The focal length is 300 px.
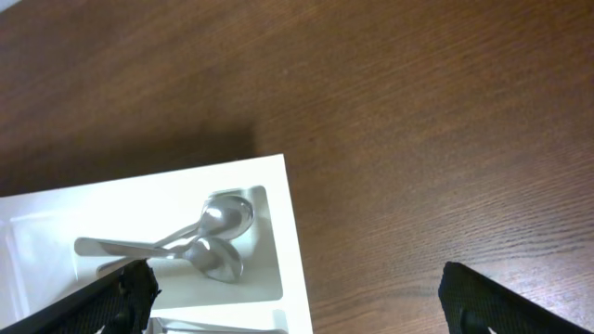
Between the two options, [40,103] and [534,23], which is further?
[40,103]

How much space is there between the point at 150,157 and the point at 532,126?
349mm

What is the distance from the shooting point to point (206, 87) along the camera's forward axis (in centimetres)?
28.9

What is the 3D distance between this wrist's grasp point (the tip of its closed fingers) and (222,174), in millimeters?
154

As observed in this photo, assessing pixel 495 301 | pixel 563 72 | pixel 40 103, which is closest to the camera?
pixel 495 301

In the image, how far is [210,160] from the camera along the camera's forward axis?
29.2 cm

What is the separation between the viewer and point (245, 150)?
11.29 inches

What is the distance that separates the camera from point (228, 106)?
28.7cm

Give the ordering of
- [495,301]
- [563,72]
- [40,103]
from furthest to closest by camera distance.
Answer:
[40,103]
[563,72]
[495,301]

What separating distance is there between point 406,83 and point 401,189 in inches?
3.69

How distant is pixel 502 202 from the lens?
0.846 ft

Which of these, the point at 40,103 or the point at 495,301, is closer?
the point at 495,301

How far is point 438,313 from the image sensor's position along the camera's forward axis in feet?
0.883

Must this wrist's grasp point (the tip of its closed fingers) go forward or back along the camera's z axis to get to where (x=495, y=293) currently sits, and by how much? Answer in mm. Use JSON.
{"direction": "back", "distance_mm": 24}

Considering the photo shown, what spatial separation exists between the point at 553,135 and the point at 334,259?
0.214 m

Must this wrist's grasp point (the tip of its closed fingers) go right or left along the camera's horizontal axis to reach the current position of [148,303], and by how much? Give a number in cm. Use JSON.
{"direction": "left", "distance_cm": 4.5}

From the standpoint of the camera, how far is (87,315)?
0.067 m

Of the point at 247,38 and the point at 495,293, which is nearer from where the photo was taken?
the point at 495,293

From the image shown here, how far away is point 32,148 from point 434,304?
17.06 inches

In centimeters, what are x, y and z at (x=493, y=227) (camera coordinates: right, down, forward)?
(17.3, 5.4, 26.0)

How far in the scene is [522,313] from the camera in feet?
0.204

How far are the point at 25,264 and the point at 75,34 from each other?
24.9 cm

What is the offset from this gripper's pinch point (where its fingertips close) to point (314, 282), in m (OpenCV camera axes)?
(0.019, 0.075, 0.189)

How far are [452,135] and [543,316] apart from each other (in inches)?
8.89

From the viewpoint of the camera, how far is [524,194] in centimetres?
25.5

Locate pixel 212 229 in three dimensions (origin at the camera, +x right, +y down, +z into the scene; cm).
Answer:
(-7.7, 6.0, 28.1)

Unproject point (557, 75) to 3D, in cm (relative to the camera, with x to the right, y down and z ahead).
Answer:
(21.8, -7.5, 24.8)
